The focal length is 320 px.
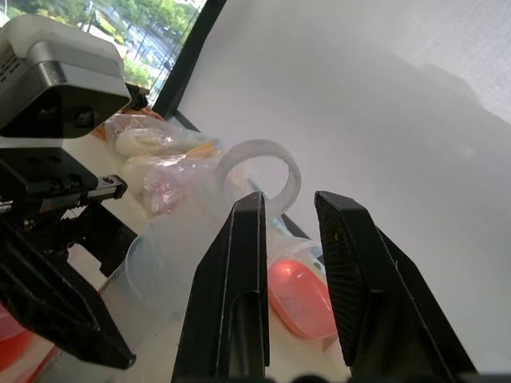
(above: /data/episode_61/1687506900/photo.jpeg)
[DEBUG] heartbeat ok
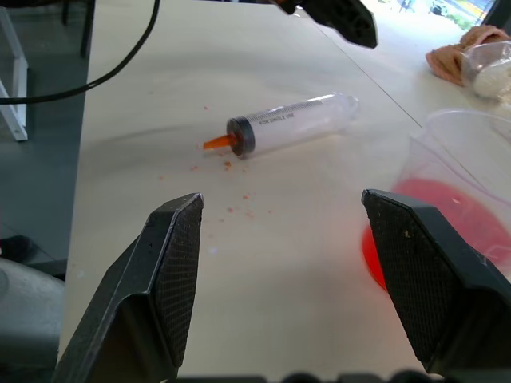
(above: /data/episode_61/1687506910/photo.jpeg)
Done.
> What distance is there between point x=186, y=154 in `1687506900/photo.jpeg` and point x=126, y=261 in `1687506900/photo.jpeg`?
417 mm
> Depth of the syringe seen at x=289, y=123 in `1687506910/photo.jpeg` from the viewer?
312 mm
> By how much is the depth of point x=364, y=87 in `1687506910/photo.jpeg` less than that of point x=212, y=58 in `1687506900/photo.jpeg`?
364 mm
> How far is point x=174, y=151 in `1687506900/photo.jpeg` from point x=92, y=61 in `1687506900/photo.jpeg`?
442 mm
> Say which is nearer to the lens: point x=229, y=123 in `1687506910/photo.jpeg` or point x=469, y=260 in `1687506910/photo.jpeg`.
point x=469, y=260 in `1687506910/photo.jpeg`
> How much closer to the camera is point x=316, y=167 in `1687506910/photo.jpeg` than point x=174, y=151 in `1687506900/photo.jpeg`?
248 mm
